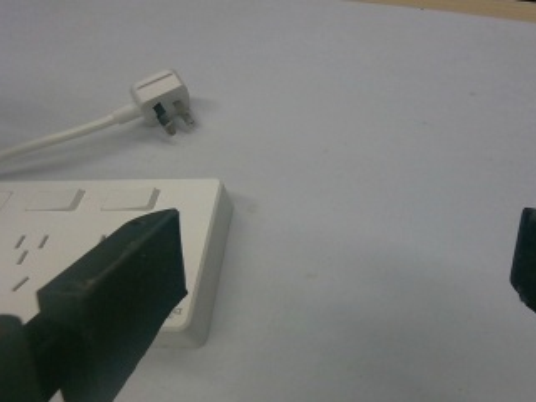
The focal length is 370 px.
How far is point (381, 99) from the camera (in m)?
0.278
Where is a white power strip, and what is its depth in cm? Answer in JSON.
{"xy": [32, 223], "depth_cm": 19.3}
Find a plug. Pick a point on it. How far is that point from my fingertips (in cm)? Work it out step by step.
Where the fingertips would meet: at (341, 221), depth: about 11.2 cm
Plug: at (158, 92), depth: about 25.0 cm
Forward = object depth - fingertip depth = 25.0 - 11.2 = 13.8 cm
Right of the fingertips: about -11.5 cm
Down from the fingertips: about -8.1 cm
Distance = sqrt(forward^2 + right^2 + down^2) = sqrt(13.8^2 + (-11.5)^2 + (-8.1)^2) = 19.7 cm
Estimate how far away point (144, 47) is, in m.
0.352
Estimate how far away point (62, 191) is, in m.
0.205
